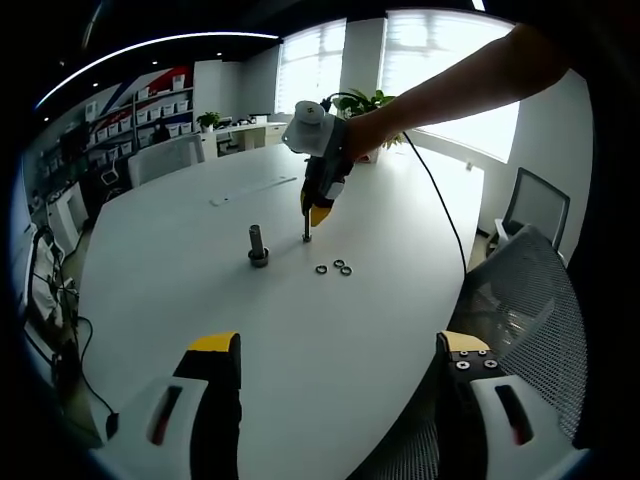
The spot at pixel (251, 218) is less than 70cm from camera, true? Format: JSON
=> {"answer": true}
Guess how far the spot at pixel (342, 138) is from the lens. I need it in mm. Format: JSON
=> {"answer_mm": 272}
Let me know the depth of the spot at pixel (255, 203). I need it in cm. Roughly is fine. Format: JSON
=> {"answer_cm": 52}
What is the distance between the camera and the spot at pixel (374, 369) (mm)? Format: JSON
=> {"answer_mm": 212}
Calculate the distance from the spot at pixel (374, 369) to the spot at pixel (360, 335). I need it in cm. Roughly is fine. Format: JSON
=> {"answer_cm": 5}
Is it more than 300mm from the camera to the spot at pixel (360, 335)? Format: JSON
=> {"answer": false}
